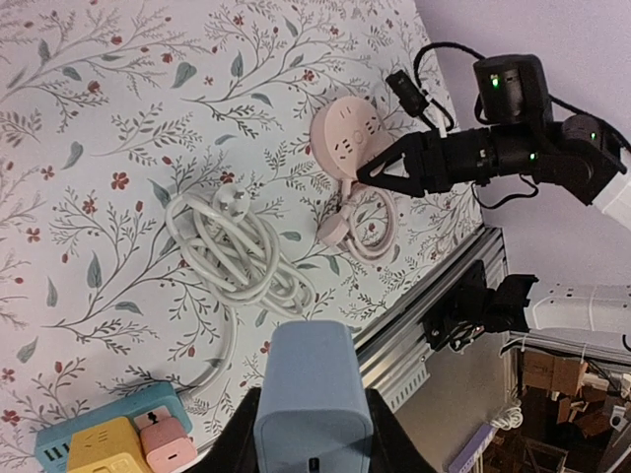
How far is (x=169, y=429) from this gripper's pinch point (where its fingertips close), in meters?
0.225

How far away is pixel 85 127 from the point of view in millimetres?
242

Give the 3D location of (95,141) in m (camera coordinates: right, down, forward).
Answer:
(-0.192, -0.080, 0.248)

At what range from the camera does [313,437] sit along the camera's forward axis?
6.9cm

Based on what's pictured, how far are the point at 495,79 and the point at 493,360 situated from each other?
0.644m

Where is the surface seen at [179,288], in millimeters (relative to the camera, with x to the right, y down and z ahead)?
(-124, 53, 296)

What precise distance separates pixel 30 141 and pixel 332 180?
0.325 meters

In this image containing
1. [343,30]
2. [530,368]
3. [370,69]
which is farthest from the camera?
[530,368]

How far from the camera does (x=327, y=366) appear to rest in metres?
0.084

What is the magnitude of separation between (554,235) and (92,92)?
772mm

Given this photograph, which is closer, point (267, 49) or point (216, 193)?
point (216, 193)

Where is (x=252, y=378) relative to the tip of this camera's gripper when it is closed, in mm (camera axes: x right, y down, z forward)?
(-65, 107, 245)

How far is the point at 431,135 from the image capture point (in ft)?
1.041

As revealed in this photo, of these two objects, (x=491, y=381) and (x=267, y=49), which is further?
(x=491, y=381)

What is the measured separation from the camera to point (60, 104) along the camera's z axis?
226mm

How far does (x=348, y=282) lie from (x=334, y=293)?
0.080ft

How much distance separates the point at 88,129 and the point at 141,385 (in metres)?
0.242

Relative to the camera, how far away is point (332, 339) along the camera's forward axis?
0.095 m

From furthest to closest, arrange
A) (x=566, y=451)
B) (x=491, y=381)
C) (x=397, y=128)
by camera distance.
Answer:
(x=566, y=451) > (x=491, y=381) > (x=397, y=128)

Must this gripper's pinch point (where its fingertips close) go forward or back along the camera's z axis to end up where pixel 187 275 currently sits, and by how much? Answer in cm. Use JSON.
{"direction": "forward", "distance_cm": 20.8}

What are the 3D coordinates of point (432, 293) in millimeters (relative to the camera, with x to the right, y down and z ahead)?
(190, 98, 505)

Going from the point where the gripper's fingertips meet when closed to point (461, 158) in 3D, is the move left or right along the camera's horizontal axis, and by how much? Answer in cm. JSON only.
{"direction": "right", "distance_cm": 15.6}

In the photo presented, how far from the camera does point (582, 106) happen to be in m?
0.410

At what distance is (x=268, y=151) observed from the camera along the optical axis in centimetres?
34.6

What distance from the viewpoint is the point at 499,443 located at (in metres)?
2.159

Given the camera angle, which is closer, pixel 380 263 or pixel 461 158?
pixel 461 158

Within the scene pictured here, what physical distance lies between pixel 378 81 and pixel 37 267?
46.2cm
